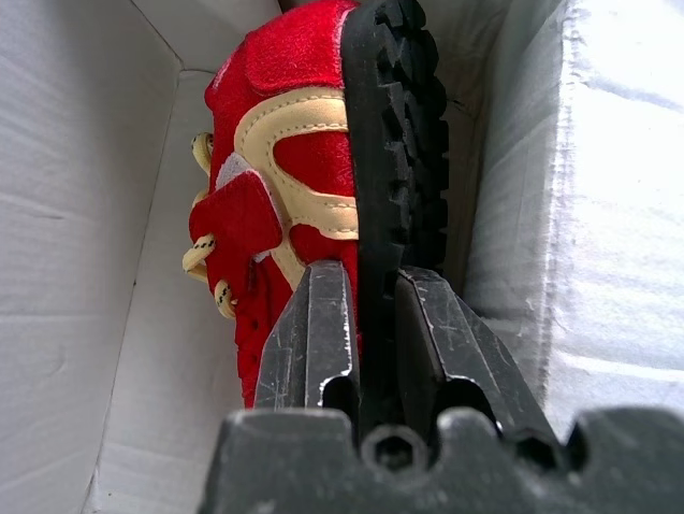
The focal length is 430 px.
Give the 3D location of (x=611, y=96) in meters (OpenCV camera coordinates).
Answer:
(0.055, -0.033, 0.085)

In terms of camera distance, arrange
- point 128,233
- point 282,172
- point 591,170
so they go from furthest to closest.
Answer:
point 128,233 > point 282,172 > point 591,170

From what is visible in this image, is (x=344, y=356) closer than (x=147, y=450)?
Yes

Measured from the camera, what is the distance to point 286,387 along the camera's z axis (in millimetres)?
61

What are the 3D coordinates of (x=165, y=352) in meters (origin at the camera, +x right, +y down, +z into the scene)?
(-0.085, 0.046, 0.204)

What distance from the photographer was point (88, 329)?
18.4 cm

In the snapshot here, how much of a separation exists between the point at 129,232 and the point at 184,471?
0.116m

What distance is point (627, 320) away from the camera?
0.080 meters

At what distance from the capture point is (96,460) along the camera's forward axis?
0.205 metres

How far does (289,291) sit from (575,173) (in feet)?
0.240

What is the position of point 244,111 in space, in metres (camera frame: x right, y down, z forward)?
(-0.025, -0.037, 0.109)

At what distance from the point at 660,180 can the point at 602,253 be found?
0.019m

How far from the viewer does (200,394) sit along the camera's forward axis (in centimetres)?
20.1

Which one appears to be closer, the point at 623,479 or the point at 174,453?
the point at 623,479

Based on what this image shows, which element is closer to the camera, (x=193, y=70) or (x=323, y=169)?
(x=323, y=169)

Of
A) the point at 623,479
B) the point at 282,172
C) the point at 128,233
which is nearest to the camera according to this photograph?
the point at 623,479

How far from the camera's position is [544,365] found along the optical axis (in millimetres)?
83

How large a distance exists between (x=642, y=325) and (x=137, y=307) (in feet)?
0.660

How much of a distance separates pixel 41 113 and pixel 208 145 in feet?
0.193

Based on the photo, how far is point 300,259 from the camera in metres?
0.110

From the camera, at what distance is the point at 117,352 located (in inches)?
8.02

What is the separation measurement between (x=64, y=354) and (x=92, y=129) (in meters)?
0.093

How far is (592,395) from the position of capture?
0.079 m
